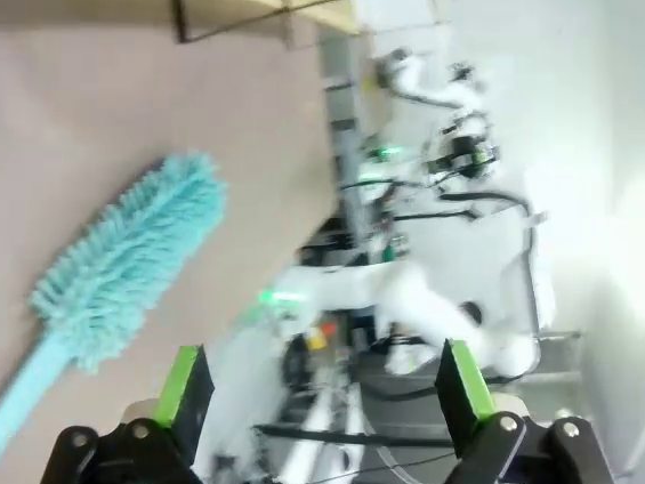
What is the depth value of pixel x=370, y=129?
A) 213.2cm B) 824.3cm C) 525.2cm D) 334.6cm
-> A
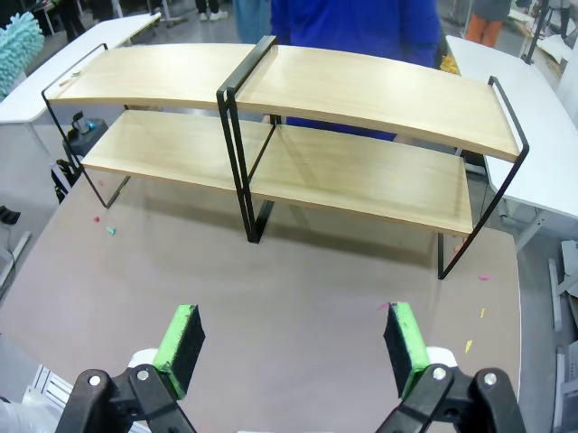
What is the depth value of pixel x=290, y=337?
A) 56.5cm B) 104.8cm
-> A
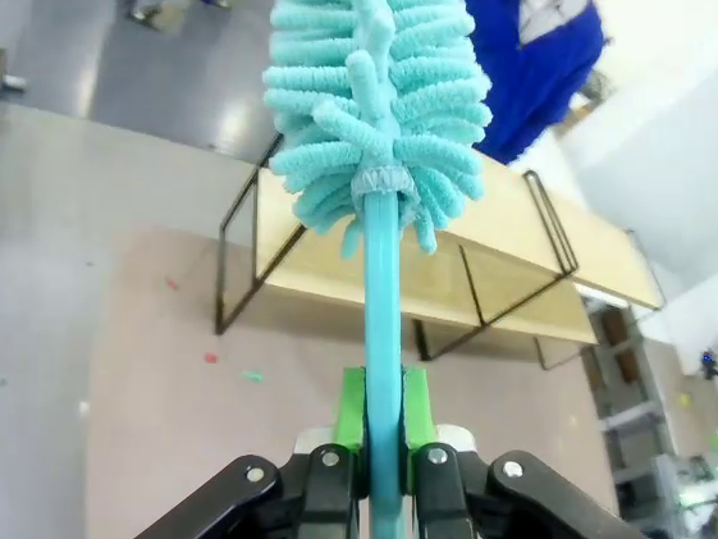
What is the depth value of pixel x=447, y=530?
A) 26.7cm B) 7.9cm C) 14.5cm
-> B
